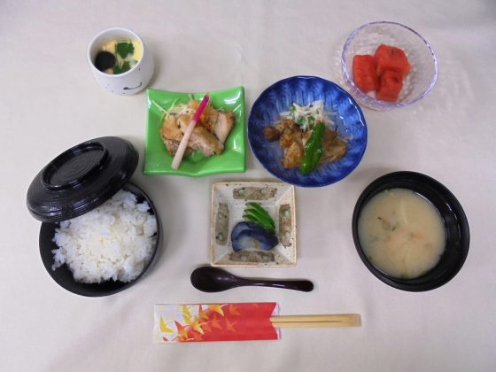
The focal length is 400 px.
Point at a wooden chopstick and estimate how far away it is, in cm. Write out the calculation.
Pixel: (316, 321)
Edges: (270, 321), (360, 320)
Apparent size = sqrt((360 - 270)^2 + (321 - 320)^2) = 90 px
True size: about 8.8 cm
Distance from the camera = focal length * true size / apparent size = 400 * 8.8 / 90 = 39.1 cm
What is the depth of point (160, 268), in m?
0.41
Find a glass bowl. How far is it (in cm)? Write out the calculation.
Pixel: (398, 40)
Edges: (345, 42), (435, 82)
Apparent size = sqrt((435 - 345)^2 + (82 - 42)^2) = 98 px
True size: about 11.4 cm
Distance from the camera = focal length * true size / apparent size = 400 * 11.4 / 98 = 46.5 cm
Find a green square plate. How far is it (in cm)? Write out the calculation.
Pixel: (196, 158)
Edges: (144, 140), (244, 131)
Apparent size = sqrt((244 - 144)^2 + (140 - 131)^2) = 100 px
True size: about 10.5 cm
Distance from the camera = focal length * true size / apparent size = 400 * 10.5 / 100 = 42.0 cm
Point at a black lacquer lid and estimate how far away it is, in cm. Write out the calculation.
Pixel: (81, 179)
Edges: (29, 210), (133, 147)
Apparent size = sqrt((133 - 29)^2 + (210 - 147)^2) = 122 px
True size: about 10.9 cm
Distance from the camera = focal length * true size / apparent size = 400 * 10.9 / 122 = 35.7 cm
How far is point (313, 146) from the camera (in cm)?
41.2
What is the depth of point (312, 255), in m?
0.42
